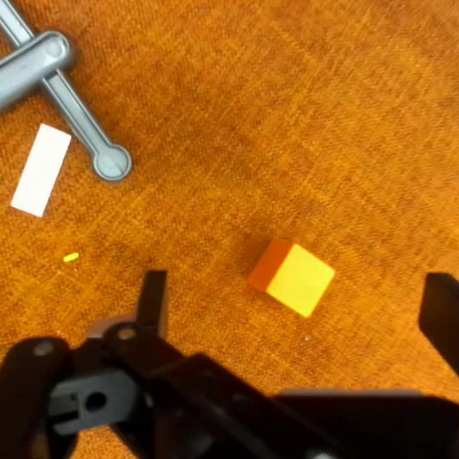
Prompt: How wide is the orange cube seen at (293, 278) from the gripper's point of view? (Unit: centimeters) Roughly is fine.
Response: The orange cube seen at (293, 278): about 3cm.

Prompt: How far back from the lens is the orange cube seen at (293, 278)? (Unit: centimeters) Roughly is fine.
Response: Roughly 20cm from the viewpoint.

